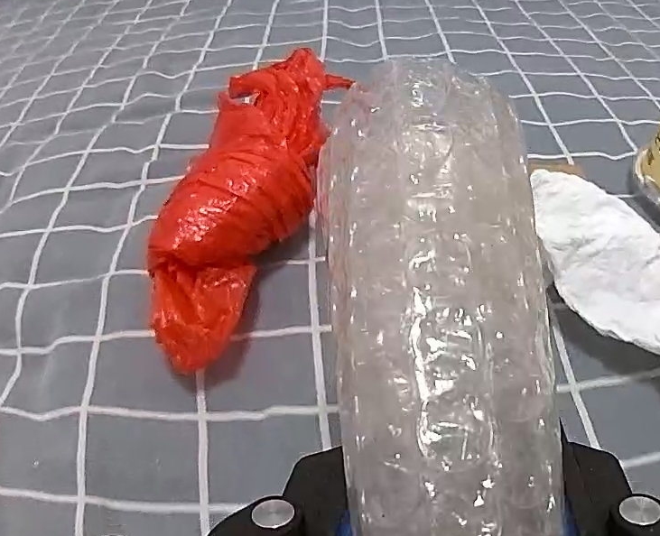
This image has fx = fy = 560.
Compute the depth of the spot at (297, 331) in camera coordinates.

~9.1 in.

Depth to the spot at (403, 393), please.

~3.0 in.

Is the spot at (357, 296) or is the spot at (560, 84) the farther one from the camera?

The spot at (560, 84).

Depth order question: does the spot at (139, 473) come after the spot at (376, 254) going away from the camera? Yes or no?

Yes.

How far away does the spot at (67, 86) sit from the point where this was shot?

~16.5 in.

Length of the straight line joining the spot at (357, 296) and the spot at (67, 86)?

~17.2 in.

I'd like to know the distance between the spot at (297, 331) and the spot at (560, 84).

~11.0 in.

